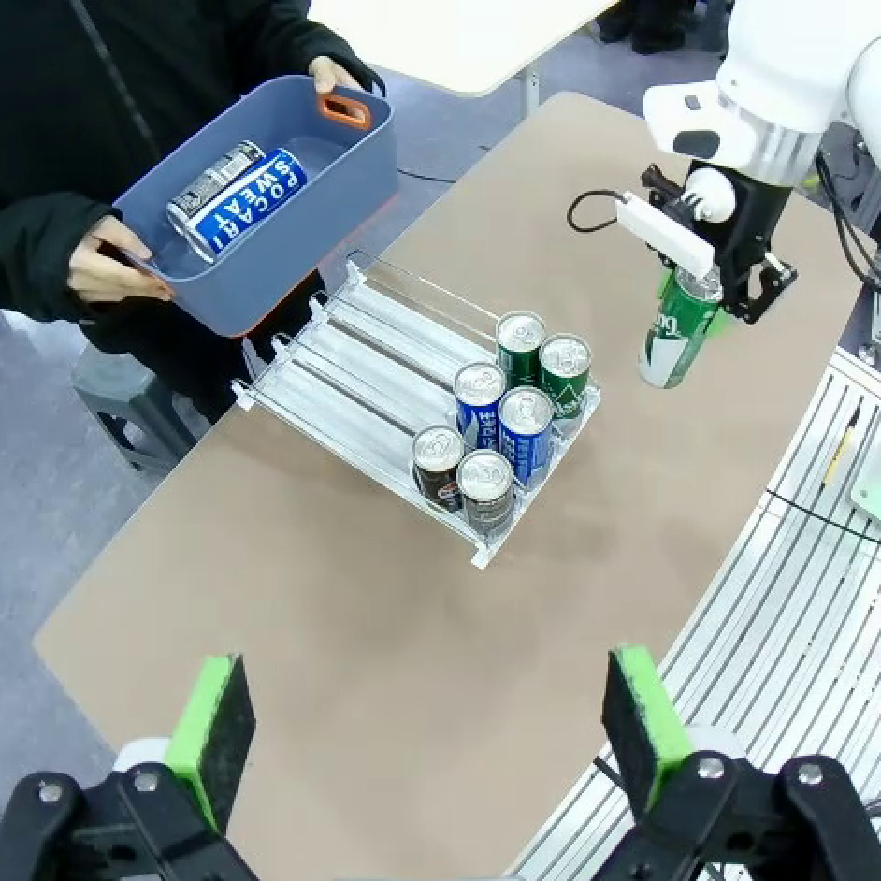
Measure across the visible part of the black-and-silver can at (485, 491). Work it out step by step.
True size ≈ 4.7 cm
Opposite edges: (463, 497), (512, 485)
Apparent size = √((512 - 463)² + (497 - 485)²) = 50 px
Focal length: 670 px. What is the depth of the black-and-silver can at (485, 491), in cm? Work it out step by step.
Distance = focal length · true size / apparent size = 670 · 4.7 / 50 = 63.0 cm
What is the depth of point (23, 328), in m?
2.156
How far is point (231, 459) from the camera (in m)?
0.803
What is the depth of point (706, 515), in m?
0.708
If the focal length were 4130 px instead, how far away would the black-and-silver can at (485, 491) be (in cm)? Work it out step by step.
Distance = focal length · true size / apparent size = 4130 · 4.7 / 50 = 388.2 cm
